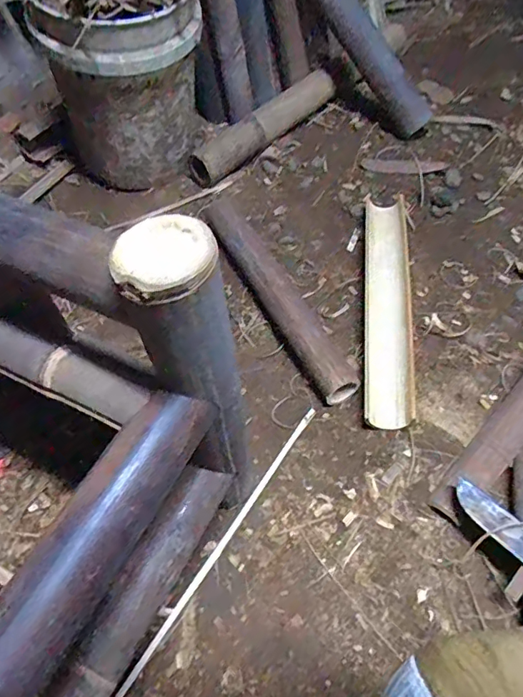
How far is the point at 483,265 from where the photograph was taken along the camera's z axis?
0.930 meters

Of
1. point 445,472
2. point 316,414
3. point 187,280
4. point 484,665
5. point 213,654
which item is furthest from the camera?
point 316,414

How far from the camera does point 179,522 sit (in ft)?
1.788

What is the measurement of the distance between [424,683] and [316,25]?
122.2 centimetres

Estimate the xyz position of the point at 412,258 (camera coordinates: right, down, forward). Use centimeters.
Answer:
(27.9, -16.6, 93.2)

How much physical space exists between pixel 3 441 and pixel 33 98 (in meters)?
0.943

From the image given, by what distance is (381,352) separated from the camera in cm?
79.4

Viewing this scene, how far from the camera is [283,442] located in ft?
2.530

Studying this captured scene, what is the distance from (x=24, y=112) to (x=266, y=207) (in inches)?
27.86

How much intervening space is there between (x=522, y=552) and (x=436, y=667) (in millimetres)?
391

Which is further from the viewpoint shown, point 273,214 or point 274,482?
point 273,214

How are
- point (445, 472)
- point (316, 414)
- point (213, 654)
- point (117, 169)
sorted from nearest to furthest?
point (213, 654) < point (445, 472) < point (316, 414) < point (117, 169)

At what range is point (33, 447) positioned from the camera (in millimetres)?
774

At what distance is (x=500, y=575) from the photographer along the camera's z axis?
637mm

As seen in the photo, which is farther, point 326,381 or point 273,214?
point 273,214

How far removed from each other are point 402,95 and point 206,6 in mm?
439

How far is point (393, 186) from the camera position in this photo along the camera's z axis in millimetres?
1017

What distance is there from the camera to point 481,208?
3.312 feet

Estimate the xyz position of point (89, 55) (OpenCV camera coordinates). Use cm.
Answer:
(-27.9, -47.7, 82.0)

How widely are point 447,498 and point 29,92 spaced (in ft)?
4.345

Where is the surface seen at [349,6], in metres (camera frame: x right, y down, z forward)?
(0.184, -0.713, 1.052)

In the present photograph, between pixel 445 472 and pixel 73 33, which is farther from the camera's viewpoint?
pixel 73 33

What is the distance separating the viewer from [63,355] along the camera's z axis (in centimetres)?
45.9
